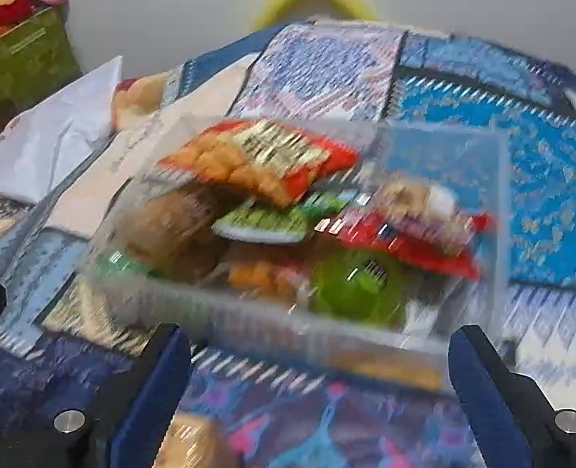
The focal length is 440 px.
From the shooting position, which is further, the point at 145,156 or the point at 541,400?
the point at 145,156

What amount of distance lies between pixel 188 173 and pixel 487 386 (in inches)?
8.86

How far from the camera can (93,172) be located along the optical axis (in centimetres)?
47.4

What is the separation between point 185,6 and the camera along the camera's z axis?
132.5 centimetres

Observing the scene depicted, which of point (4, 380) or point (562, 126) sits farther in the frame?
point (562, 126)

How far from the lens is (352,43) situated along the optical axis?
19.93 inches

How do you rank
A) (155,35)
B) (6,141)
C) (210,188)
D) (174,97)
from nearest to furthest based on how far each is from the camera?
(210,188), (174,97), (6,141), (155,35)

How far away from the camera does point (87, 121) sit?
82.5 centimetres

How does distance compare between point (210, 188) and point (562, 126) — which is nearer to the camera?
point (210, 188)

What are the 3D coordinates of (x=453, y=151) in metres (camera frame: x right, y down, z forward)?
(0.116, -0.058, 0.294)

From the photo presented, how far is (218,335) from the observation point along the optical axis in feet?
0.919

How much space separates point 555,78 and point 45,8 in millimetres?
1677

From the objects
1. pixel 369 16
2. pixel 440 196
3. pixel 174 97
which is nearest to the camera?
pixel 440 196

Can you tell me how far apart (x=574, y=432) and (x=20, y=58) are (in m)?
1.700

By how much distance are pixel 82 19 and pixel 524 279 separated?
1.740 meters

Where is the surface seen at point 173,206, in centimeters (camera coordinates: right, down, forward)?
(-6.7, -1.6, 25.2)

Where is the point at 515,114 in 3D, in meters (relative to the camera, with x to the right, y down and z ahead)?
(0.240, -0.127, 0.413)

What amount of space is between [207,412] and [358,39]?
0.459 meters

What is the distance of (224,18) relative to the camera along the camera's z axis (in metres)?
1.328

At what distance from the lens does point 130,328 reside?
1.042 feet

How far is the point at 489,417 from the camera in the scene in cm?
8.0

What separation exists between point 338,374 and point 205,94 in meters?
0.377

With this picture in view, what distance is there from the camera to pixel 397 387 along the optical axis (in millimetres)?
245
